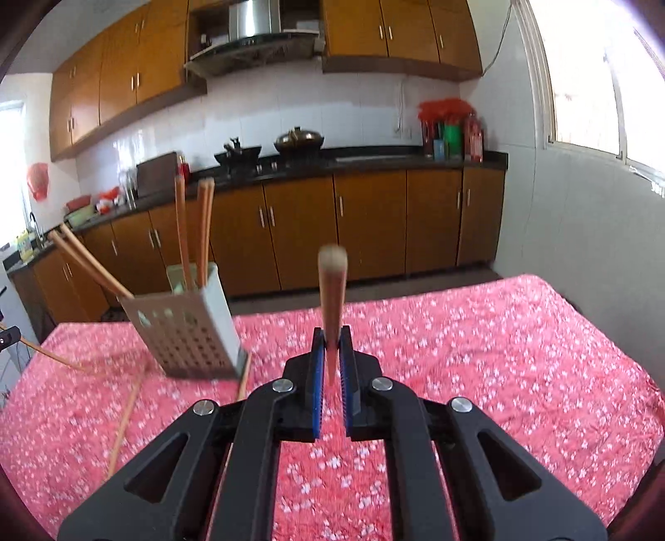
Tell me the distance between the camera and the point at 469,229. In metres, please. 1.55 meters
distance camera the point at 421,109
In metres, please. 1.67 meters
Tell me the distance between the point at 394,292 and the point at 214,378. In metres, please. 1.40 meters
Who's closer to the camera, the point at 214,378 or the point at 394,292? the point at 214,378
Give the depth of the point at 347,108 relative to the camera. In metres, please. 1.66 meters
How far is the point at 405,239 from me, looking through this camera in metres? 1.55 meters
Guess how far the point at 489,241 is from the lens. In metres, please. 1.61 meters
